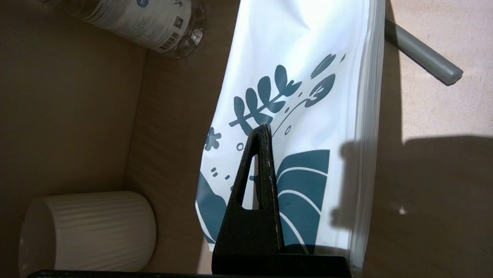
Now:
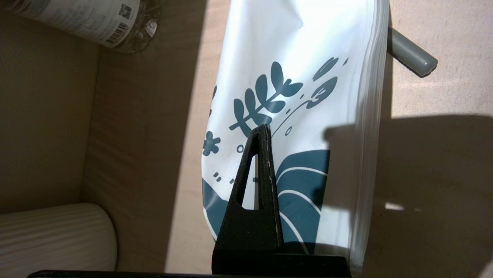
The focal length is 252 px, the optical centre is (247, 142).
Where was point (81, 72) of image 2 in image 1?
[130, 74]
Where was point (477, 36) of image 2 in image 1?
out of view
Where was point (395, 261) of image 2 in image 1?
[418, 249]
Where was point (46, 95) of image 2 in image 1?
[102, 93]
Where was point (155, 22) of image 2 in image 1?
[201, 31]
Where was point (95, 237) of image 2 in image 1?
[138, 221]
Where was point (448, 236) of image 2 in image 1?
[469, 227]
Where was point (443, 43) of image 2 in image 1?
[468, 56]
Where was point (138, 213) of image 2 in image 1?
[177, 201]
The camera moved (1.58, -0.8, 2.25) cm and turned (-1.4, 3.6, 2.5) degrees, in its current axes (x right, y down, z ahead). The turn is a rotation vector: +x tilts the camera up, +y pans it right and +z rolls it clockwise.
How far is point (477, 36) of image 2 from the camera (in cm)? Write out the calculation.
Same point in image 1: out of view, so can't triangulate
Depth ≈ 11.8 cm
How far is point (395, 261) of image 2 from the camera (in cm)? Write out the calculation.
Same point in image 1: (418, 249)
Lens distortion: small
With the camera's turn undone = (418, 249) rotated by (1.4, -3.6, -2.5) degrees = (398, 231)
Parallax in y = 231 − 261 = -30 px
Pixels from centre = 231 − 142 = 89 px
Depth = (focal length × move down − pixels from centre × move ahead) / parallax = (252 × (-0.8) − 89 × 2.25) / (-30) = (-201.6 − 200.25) / (-30) = -401.85 / (-30) = 13.4 cm
